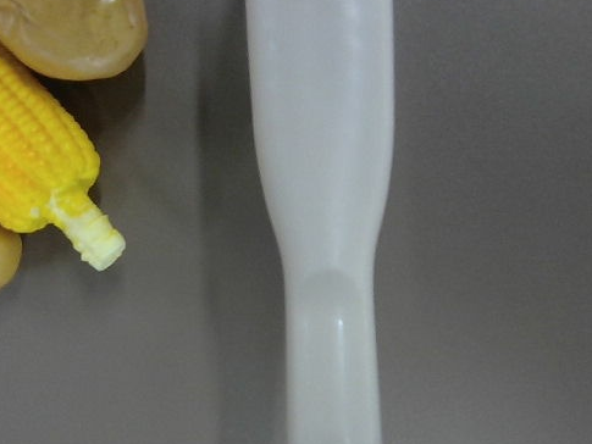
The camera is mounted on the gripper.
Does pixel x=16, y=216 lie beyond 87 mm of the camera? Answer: Yes.
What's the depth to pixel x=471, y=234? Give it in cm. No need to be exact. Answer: 25 cm.
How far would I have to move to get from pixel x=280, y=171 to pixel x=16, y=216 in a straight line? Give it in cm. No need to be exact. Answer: 12 cm.
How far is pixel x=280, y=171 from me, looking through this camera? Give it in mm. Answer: 157 mm.
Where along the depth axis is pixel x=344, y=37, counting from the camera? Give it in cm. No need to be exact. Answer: 16 cm.
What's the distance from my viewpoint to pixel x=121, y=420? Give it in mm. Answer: 261 mm.
